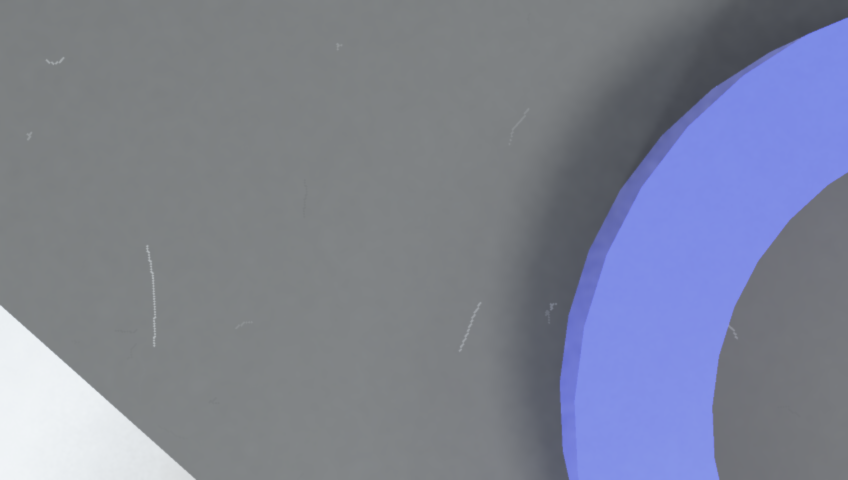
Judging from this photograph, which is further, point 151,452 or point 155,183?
point 151,452

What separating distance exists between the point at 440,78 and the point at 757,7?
4.6 cm

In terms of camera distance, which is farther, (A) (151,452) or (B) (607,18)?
(A) (151,452)

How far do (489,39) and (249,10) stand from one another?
34 millimetres

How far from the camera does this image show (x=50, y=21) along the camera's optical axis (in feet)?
0.81

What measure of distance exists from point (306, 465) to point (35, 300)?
0.148 ft

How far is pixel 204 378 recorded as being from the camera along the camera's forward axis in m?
0.25

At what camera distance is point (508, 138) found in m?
0.25

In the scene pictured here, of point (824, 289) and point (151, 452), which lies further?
point (151, 452)

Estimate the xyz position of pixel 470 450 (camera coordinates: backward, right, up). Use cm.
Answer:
(-24.6, 0.7, -3.0)

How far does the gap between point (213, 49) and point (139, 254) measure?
0.102 feet

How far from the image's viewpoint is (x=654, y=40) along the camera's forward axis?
0.24 meters

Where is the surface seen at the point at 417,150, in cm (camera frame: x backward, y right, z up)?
(-24.6, -0.1, 1.3)

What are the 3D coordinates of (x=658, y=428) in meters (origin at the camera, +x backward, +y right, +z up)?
(-0.222, 0.030, -0.024)

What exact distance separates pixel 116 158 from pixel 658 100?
0.08 metres

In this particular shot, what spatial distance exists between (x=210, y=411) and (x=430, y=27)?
63 mm

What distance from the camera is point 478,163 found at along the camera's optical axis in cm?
24.6

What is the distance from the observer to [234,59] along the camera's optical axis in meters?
0.24

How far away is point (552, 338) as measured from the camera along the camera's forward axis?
24.6 cm

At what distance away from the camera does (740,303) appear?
246 millimetres

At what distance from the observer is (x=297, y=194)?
0.806 feet
